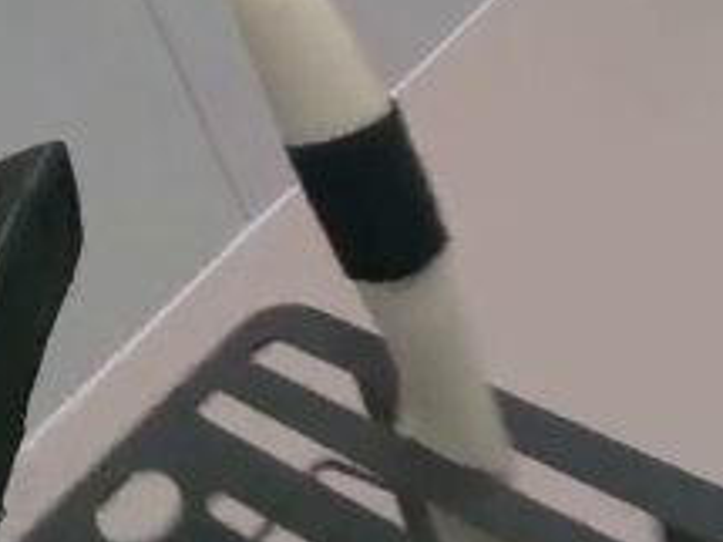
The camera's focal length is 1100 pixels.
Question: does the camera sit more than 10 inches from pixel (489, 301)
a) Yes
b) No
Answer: a) Yes

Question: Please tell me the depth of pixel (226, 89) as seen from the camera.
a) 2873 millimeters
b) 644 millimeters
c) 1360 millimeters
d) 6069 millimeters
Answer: b) 644 millimeters

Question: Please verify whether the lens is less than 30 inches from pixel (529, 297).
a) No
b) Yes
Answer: b) Yes

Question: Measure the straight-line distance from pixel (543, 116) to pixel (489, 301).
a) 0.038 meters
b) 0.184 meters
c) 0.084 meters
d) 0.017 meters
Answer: b) 0.184 meters

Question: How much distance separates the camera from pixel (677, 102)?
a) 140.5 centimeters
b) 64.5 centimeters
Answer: b) 64.5 centimeters

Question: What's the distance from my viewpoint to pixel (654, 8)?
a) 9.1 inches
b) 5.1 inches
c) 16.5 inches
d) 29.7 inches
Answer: d) 29.7 inches

